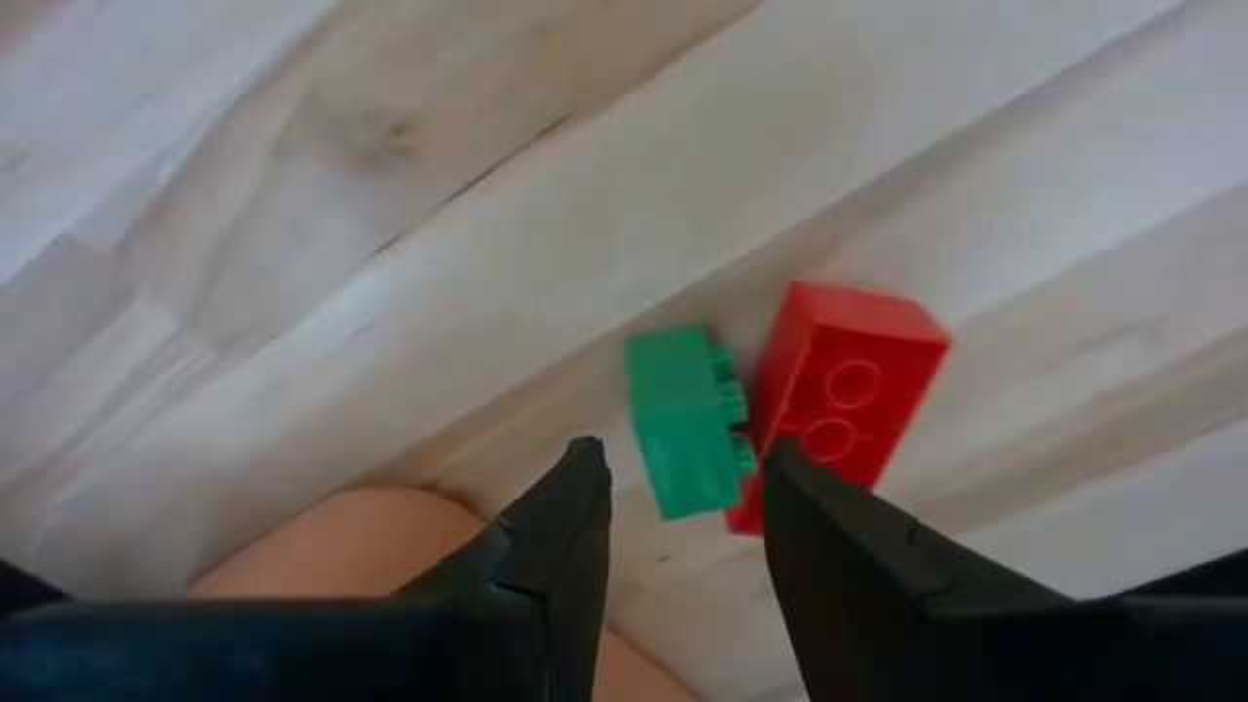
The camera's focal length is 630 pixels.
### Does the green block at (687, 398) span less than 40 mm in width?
yes

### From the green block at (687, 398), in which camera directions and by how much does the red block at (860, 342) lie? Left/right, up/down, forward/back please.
right by 37 mm, up by 12 mm, forward by 2 mm

